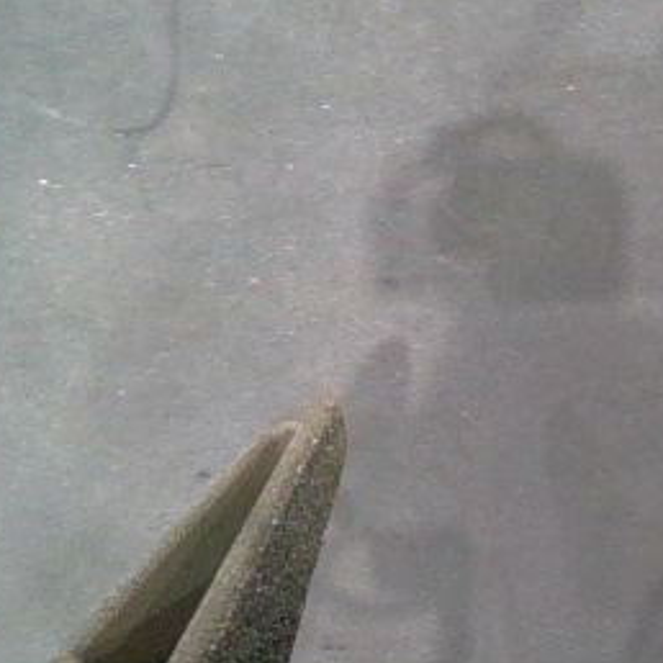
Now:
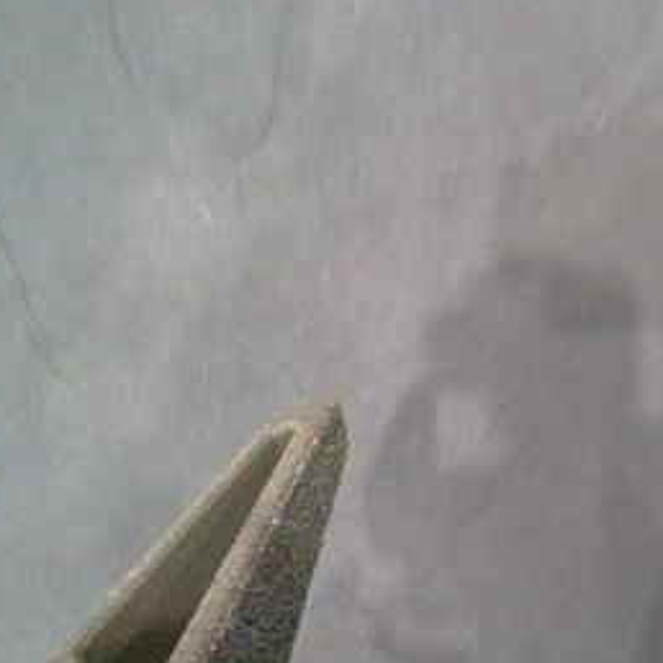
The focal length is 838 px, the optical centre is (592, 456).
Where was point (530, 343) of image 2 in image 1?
[501, 343]
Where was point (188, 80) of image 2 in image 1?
[64, 42]
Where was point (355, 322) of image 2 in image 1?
[296, 328]
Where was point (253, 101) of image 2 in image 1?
[147, 66]
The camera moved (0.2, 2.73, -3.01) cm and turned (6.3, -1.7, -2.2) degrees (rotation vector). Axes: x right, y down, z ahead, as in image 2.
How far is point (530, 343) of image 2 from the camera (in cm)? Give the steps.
Same point in image 1: (501, 343)
Lens distortion: small
Corrected for the turn = (501, 343) rotated by (-6.3, 1.7, 2.2) degrees = (529, 433)
Parallax in y = 433 − 343 = 90 px
Pixels from centre = 433 − 456 = -23 px
Depth = (focal length × move down − pixels from centre × move ahead) ÷ parallax = (838 × 2.73 − (-23) × (-3.01)) ÷ 90 = (2287.74 − 69.23) ÷ 90 = 2218.51 ÷ 90 = 24.7 cm
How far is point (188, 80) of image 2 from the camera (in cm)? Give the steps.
Same point in image 1: (64, 42)
Lens distortion: small
Corrected for the turn = (64, 42) rotated by (-6.3, 1.7, 2.2) degrees = (135, 139)
Parallax in y = 139 − 80 = 59 px
Pixels from centre = 139 − 456 = -317 px
Depth = (focal length × move down − pixels from centre × move ahead) ÷ parallax = (838 × 2.73 − (-317) × (-3.01)) ÷ 59 = (2287.74 − 954.17) ÷ 59 = 1333.57 ÷ 59 = 22.6 cm
